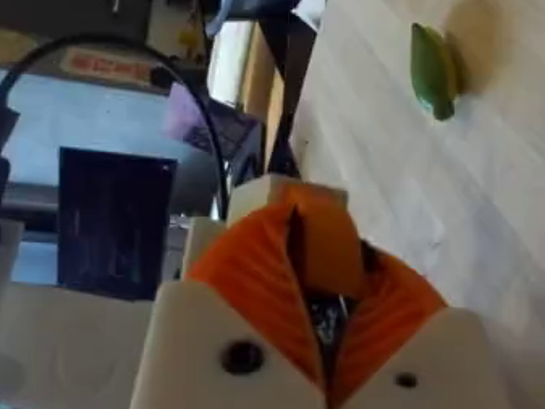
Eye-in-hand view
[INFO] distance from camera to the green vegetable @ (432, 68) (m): 0.412
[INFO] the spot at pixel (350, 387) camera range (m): 0.143
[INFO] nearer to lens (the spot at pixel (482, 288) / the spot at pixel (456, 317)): spot at pixel (456, 317)
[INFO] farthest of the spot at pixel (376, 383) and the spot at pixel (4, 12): spot at pixel (4, 12)
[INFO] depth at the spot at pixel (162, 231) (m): 2.072
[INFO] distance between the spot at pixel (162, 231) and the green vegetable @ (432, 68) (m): 1.741
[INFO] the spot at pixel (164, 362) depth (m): 0.140
